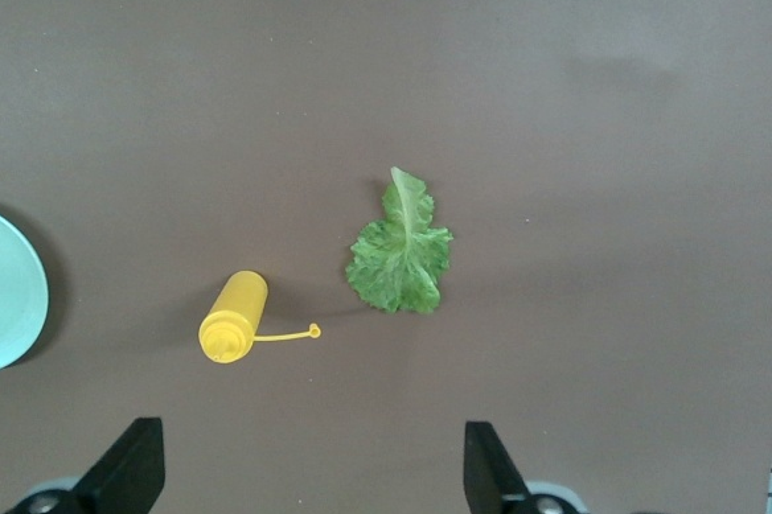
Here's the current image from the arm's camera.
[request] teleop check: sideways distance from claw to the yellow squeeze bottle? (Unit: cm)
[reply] left 8.7
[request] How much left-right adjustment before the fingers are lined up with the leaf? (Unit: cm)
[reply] right 6.5
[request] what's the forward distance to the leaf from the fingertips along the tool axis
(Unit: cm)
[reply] 41.0
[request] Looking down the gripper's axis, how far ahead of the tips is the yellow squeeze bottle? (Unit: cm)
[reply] 25.5
